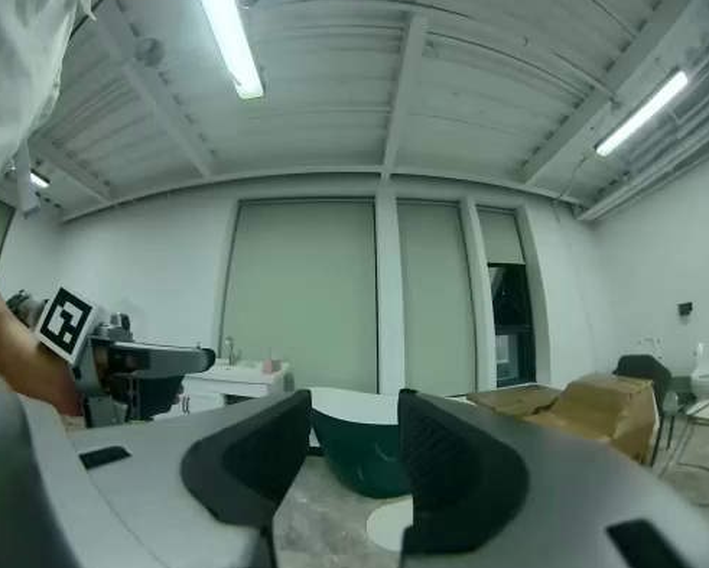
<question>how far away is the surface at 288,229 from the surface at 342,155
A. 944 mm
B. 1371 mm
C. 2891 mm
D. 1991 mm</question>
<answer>A</answer>
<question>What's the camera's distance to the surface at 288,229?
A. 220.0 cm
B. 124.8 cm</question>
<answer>A</answer>
